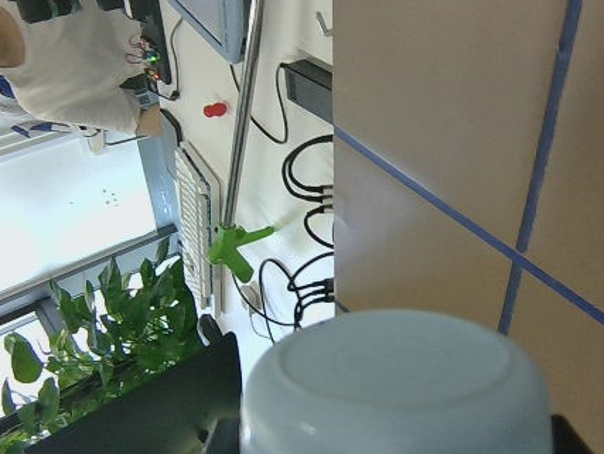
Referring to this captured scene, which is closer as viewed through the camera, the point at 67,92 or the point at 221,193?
the point at 221,193

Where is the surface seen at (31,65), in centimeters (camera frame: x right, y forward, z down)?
(-56.7, 141.0, -34.0)

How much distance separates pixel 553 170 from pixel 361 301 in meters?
0.348

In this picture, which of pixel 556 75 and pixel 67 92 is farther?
pixel 67 92

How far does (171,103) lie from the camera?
1237 millimetres

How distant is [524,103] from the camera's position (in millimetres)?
433

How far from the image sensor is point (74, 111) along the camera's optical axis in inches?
59.84

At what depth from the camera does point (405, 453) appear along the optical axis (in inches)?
4.01

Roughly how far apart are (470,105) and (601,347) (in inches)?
7.79

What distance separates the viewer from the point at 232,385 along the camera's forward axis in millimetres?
1044

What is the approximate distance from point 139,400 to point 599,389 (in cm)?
64.9

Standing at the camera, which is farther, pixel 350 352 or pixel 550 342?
pixel 550 342

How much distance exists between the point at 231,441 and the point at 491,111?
1.230 feet

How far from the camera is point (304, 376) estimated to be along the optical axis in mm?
118

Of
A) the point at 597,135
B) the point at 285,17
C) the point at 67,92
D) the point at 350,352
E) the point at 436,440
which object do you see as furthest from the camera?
the point at 67,92

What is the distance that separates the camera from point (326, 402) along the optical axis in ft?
0.359

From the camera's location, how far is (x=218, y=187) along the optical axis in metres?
1.185

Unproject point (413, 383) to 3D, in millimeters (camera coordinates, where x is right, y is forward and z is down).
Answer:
(19, 114, 27)

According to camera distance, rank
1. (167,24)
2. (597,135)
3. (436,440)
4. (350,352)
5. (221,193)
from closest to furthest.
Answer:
(436,440) → (350,352) → (597,135) → (167,24) → (221,193)

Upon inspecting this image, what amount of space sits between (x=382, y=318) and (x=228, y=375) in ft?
3.023

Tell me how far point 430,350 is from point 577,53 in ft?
1.056

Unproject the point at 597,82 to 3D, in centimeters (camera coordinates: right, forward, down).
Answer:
(17.6, 38.0, -8.6)

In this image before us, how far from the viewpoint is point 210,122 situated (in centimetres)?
111.3
